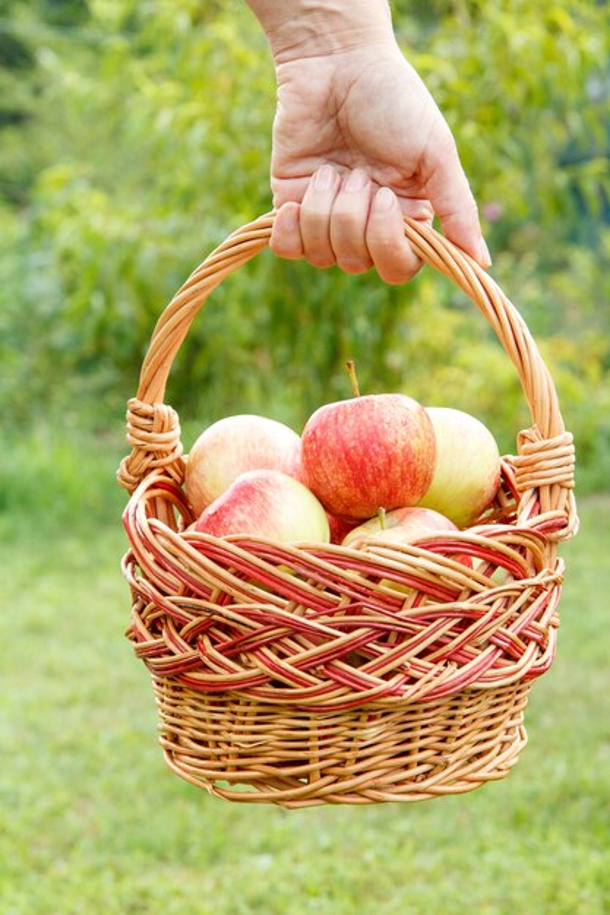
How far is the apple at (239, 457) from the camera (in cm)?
130.5
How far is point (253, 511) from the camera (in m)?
1.223
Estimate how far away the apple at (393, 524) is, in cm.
122.3
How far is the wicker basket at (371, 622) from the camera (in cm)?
116.4
